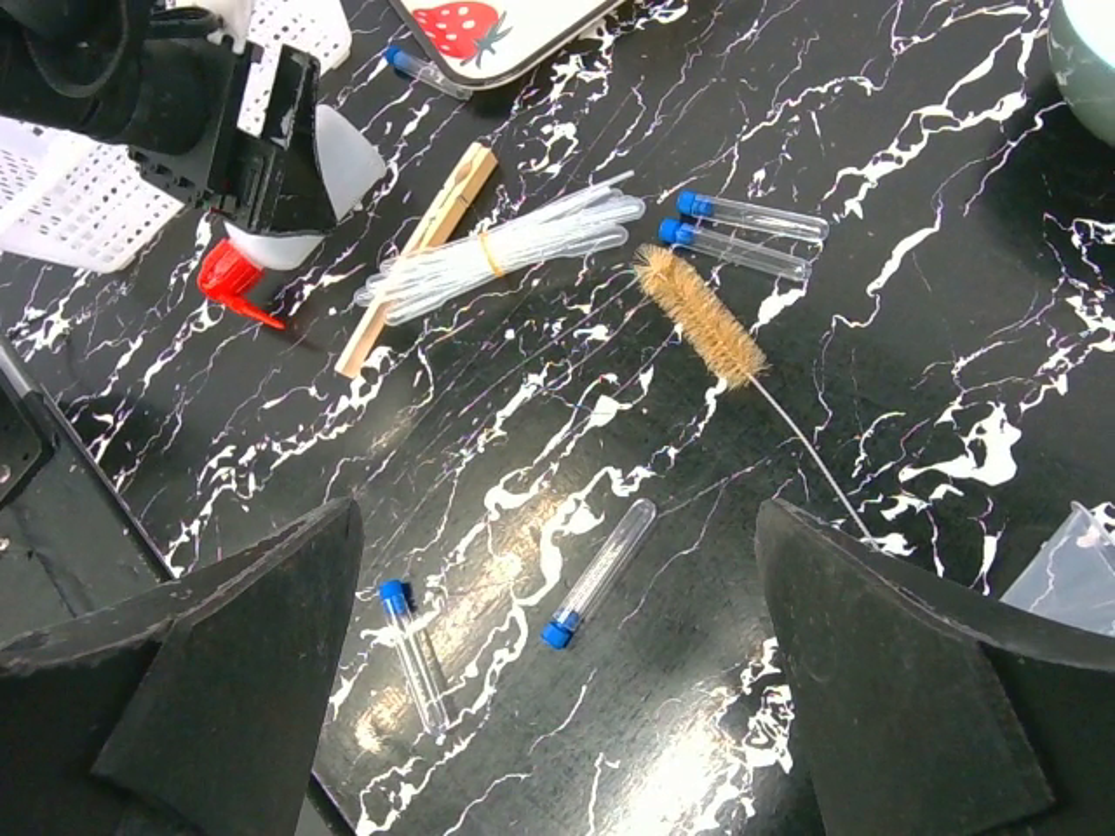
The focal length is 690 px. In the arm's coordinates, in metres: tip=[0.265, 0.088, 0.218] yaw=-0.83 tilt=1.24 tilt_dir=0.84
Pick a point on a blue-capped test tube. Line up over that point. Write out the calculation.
Blue-capped test tube: at (621, 547)
Going straight down, the gripper lands at: (681, 603)
Error right in the image: about -0.028 m
Error up in the image: about 0.028 m
Image right, in the arm's axes = (cos(yaw), sin(yaw)) = (cos(-0.83), sin(-0.83)) = (0.675, -0.738)
Image up, in the arm's axes = (-sin(yaw), cos(yaw)) = (0.738, 0.675)
Move = error right * image right + error up * image up = -0.028 * (0.675, -0.738) + 0.028 * (0.738, 0.675) = (0.002, 0.040) m
Target = tip + move = (0.265, 0.088) + (0.002, 0.040) = (0.267, 0.128) m
Distance to move = sqrt(0.002^2 + 0.040^2) = 0.040 m
Lined up already (within 0.02 m)? 0.040 >= 0.02, so no
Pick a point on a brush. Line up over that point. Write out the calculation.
Brush: at (671, 279)
Going straight down, the gripper lands at: (681, 603)
Error right in the image: about 0.009 m
Error up in the image: about 0.170 m
Image right, in the arm's axes = (cos(yaw), sin(yaw)) = (cos(-0.83), sin(-0.83)) = (0.675, -0.738)
Image up, in the arm's axes = (-sin(yaw), cos(yaw)) = (0.738, 0.675)
Move = error right * image right + error up * image up = 0.009 * (0.675, -0.738) + 0.170 * (0.738, 0.675) = (0.132, 0.108) m
Target = tip + move = (0.265, 0.088) + (0.132, 0.108) = (0.397, 0.196) m
Distance to move = sqrt(0.132^2 + 0.108^2) = 0.171 m
Lined up already (within 0.02 m)? 0.171 >= 0.02, so no
